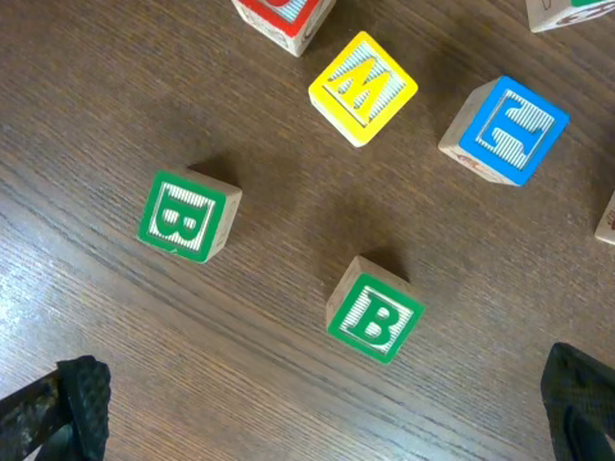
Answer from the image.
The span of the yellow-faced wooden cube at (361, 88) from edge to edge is 3.1 centimetres.
